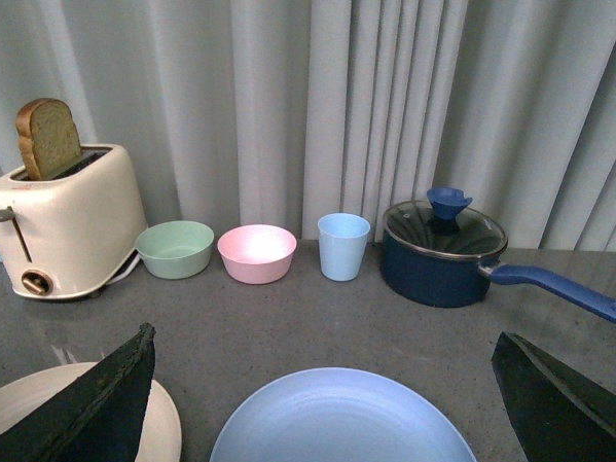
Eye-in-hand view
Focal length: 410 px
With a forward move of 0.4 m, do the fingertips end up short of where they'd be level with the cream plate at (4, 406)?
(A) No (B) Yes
A
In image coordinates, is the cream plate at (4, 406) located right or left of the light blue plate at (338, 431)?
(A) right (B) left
B
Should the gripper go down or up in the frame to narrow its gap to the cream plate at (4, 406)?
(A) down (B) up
A
